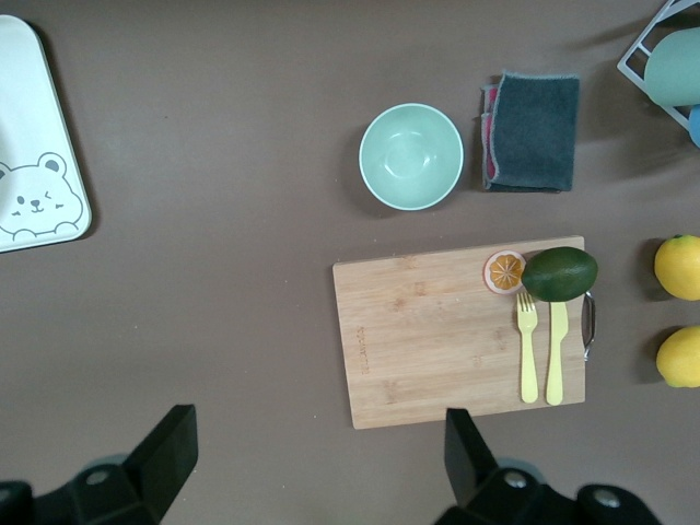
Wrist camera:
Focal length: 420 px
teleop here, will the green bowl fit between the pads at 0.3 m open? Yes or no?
Yes
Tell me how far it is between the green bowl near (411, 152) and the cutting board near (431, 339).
0.246 m
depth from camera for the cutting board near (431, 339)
Roughly 0.569 m from the viewpoint.
